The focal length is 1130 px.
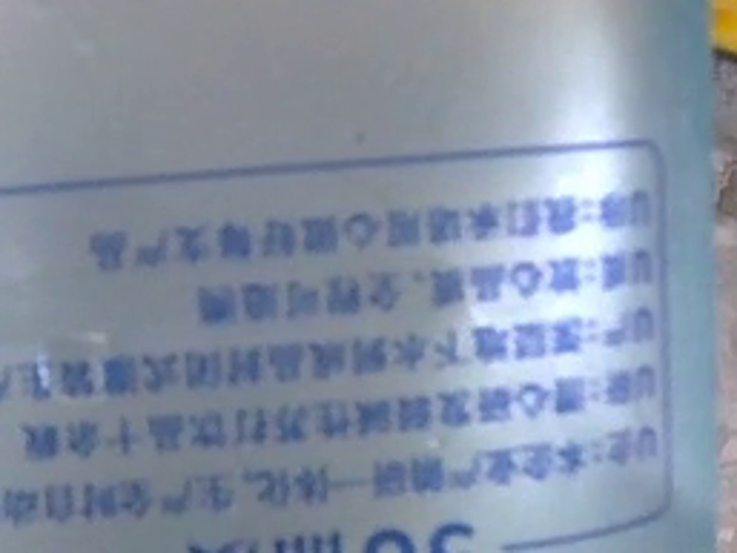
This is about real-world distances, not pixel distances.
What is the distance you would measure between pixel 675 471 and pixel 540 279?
13 millimetres

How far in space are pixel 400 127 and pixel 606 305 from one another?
1.3 cm

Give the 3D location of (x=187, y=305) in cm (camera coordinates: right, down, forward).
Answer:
(-0.8, 0.1, 4.7)

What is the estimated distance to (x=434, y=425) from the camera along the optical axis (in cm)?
4.9

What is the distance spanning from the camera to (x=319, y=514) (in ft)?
0.156

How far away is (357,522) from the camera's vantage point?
0.048m

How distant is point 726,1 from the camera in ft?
0.403

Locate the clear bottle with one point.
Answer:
(156, 419)

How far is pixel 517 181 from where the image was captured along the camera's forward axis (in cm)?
5.0

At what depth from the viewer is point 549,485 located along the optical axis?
1.99 inches

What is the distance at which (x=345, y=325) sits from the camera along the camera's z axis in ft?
0.156

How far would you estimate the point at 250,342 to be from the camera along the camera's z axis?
0.047 meters

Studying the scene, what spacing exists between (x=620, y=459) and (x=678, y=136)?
0.051 feet

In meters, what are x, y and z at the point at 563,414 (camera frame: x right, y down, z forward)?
(0.008, 0.006, 0.051)

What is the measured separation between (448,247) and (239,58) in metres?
0.012
